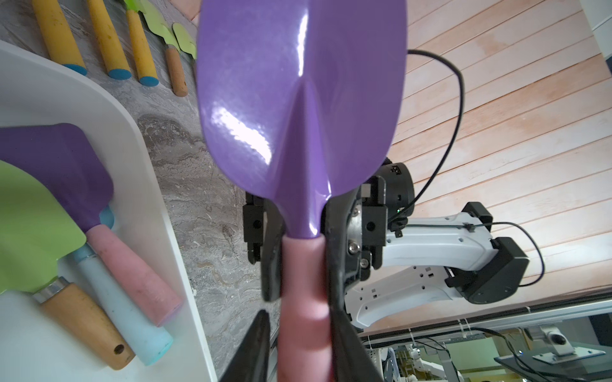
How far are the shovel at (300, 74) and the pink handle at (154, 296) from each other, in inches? 8.1in.
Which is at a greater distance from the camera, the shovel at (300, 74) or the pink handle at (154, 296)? The pink handle.
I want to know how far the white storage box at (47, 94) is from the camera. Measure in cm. 17.8cm.
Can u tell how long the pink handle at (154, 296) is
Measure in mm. 101mm.
